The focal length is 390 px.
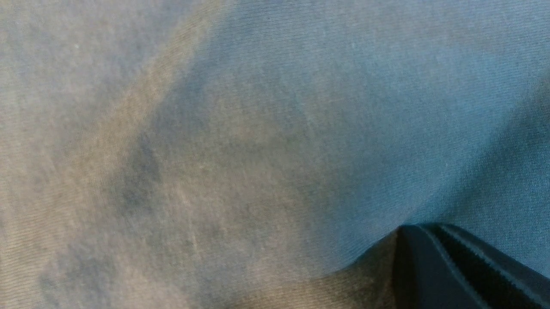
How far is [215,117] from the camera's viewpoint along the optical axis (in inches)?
3.94

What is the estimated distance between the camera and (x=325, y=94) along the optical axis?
101 millimetres

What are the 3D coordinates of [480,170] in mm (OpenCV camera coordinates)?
(55, 3, 106)

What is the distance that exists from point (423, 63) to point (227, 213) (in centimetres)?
6.5

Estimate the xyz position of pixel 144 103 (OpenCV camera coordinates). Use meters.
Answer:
(-0.033, -0.014, 0.097)

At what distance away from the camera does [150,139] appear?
0.100 meters

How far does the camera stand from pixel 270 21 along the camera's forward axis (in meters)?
0.095

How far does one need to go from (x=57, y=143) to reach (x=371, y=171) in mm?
80

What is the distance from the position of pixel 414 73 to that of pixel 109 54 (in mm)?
76

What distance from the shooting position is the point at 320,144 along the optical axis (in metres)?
0.103

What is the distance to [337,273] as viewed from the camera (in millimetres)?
106

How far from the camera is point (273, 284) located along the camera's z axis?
10.5cm

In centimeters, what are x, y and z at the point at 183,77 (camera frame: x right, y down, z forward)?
(-2.3, -2.0, 9.7)

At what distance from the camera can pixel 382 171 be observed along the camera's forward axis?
4.11 inches

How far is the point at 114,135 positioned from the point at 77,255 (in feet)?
0.111

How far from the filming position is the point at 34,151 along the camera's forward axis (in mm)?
95

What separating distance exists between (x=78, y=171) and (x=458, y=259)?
3.81 inches

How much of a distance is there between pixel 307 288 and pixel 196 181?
4.1 centimetres
